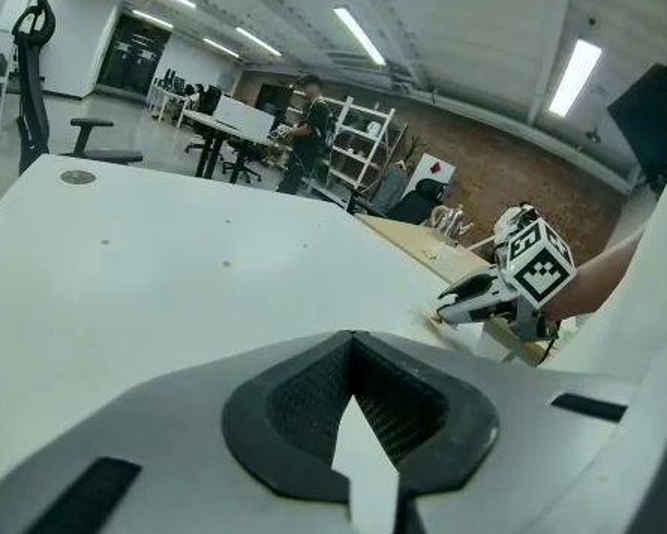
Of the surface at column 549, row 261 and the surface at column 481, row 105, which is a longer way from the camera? The surface at column 481, row 105 is more distant.
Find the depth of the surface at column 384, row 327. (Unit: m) The camera is 0.30 m from the surface at column 384, row 327.
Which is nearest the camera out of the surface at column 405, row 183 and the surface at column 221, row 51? The nearer one is the surface at column 405, row 183.
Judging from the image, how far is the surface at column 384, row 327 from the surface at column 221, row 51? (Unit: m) 7.24 m or so.
